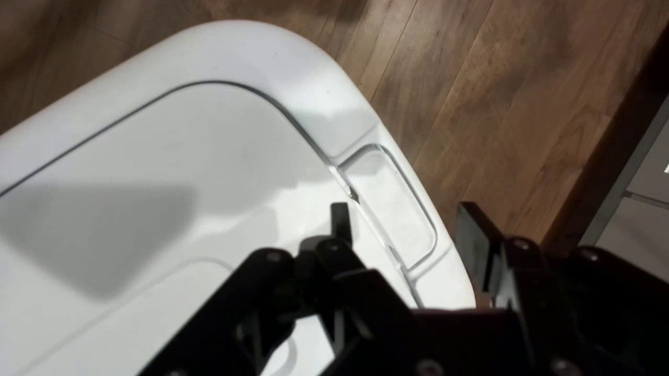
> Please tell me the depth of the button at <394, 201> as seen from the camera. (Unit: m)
About 0.247 m.
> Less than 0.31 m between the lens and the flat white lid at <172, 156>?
Yes.
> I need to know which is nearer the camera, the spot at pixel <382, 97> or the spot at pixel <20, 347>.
The spot at pixel <20, 347> is nearer.
